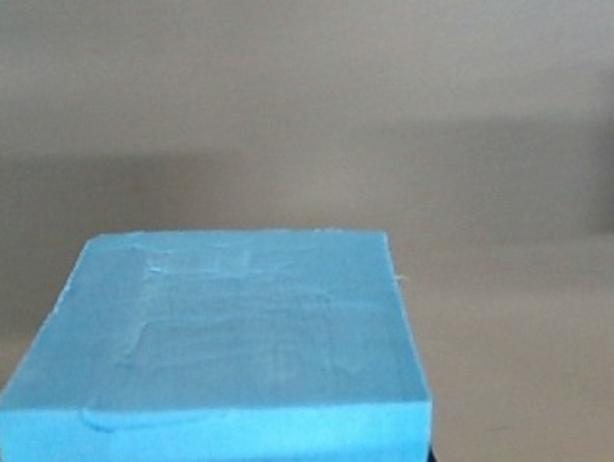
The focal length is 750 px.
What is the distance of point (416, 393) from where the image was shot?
0.12 metres

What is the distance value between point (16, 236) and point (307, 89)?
12.5cm

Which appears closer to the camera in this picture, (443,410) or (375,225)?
(375,225)

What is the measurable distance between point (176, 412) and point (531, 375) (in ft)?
0.75

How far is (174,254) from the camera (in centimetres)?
15.8

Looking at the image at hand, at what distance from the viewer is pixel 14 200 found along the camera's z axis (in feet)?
0.92

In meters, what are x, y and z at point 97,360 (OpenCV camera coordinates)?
(-0.034, 0.021, 0.124)

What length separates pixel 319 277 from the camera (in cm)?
15.1

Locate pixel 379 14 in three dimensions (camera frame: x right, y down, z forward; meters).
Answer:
(0.025, -0.075, 0.252)

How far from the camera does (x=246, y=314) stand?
139 mm

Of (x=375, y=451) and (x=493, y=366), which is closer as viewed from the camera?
(x=375, y=451)

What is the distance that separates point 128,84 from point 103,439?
17.2cm

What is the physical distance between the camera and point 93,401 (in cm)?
11.4

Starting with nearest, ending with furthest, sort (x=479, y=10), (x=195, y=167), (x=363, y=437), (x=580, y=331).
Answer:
1. (x=363, y=437)
2. (x=479, y=10)
3. (x=195, y=167)
4. (x=580, y=331)

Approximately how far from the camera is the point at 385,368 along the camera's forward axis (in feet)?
0.41

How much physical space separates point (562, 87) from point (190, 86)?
0.13m

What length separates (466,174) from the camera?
0.28 metres

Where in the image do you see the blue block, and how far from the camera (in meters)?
(219,433), 0.116 meters
